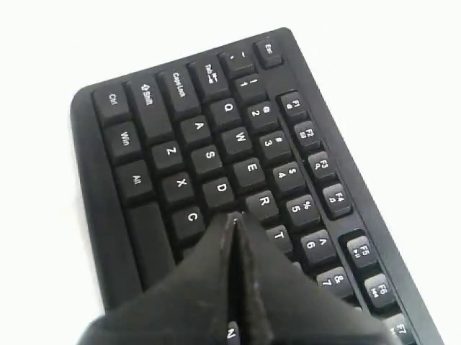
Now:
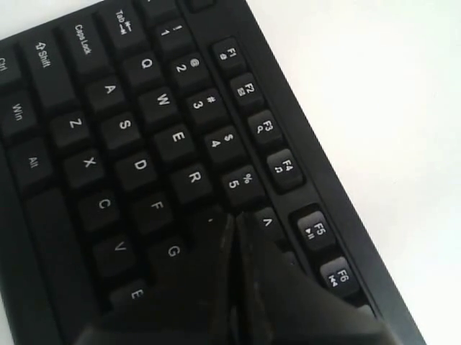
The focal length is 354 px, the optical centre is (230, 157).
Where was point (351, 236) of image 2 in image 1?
[389, 258]
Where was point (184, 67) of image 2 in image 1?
[258, 113]
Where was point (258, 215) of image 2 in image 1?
[315, 235]
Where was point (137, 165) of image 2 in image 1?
[219, 188]
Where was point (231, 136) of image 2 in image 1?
[294, 170]
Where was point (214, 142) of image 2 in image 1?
[280, 174]
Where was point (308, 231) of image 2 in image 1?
[355, 251]
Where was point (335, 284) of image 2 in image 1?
[376, 296]
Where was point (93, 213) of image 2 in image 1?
[183, 224]
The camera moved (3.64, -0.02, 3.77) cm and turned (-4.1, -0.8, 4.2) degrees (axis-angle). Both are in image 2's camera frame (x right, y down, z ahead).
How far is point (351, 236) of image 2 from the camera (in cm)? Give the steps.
Match in image 1: (389, 258)
Lens distortion: small
Without the rotation = (389, 258) rotated by (4.1, 0.8, -4.2) degrees = (398, 220)
Parallax in x = 398 − 351 = 47 px
Pixels from centre = 398 − 230 = 168 px
Depth = (focal length × move right − pixels from centre × move ahead) ÷ parallax = (354 × 3.64 − 168 × 3.77) ÷ 47 = (1288.56 − 633.36) ÷ 47 = 655.2 ÷ 47 = 13.9 cm
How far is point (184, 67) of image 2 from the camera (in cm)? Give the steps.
Match in image 1: (258, 113)
Lens distortion: small
Without the rotation = (258, 113) rotated by (4.1, 0.8, -4.2) degrees = (259, 85)
Parallax in x = 259 − 184 = 75 px
Pixels from centre = 259 − 230 = 29 px
Depth = (focal length × move right − pixels from centre × move ahead) ÷ parallax = (354 × 3.64 − 29 × 3.77) ÷ 75 = (1288.56 − 109.33) ÷ 75 = 1179.23 ÷ 75 = 15.7 cm
